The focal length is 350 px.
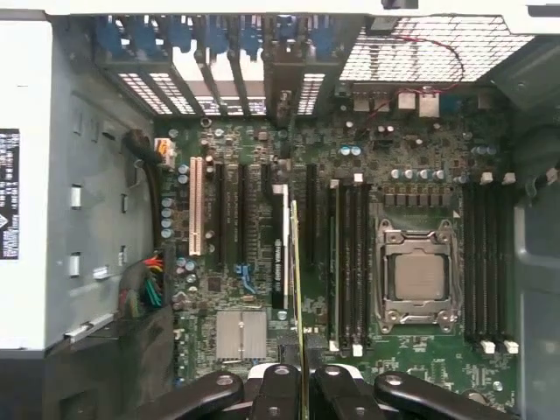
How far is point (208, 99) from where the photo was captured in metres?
0.272

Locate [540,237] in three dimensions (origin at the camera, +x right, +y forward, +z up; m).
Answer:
(0.223, 0.292, -0.019)

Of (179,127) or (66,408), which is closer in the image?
(66,408)

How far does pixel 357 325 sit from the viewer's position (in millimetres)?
310

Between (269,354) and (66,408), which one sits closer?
(66,408)

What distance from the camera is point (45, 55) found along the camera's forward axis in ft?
0.561

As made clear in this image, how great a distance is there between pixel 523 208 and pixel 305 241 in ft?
0.657

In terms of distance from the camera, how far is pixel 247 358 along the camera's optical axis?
0.305 metres

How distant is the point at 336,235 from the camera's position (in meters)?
0.312

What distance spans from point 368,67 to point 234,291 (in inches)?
8.54

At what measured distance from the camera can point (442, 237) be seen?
0.311 metres

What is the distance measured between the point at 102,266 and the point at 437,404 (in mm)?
206

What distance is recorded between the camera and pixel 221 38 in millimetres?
198

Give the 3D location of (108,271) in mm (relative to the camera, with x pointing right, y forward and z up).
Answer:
(-115, 233, -38)

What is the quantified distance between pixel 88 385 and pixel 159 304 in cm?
10.7

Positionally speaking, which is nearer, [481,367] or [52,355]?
[52,355]

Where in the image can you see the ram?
(296, 279)

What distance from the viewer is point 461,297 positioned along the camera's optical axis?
31.1cm
